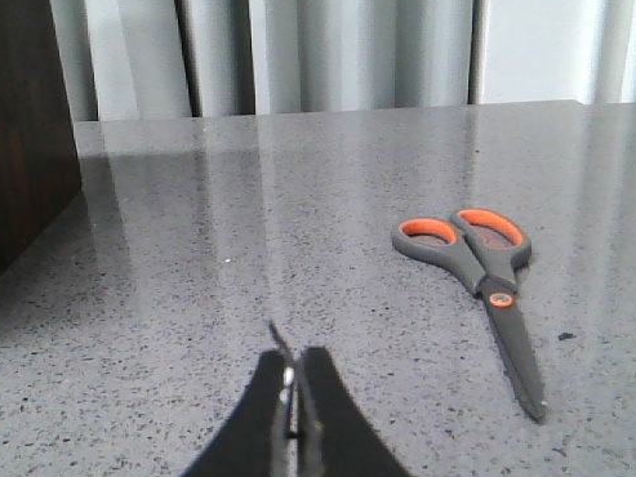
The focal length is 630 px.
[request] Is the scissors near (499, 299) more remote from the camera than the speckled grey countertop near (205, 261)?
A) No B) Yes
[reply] A
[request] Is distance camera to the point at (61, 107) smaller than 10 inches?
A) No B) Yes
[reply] A
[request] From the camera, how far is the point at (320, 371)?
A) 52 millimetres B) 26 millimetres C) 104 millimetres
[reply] C
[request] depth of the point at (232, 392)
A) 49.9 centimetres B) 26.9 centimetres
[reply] B
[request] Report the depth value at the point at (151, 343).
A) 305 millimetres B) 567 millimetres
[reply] A
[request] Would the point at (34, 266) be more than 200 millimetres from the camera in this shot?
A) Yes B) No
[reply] A
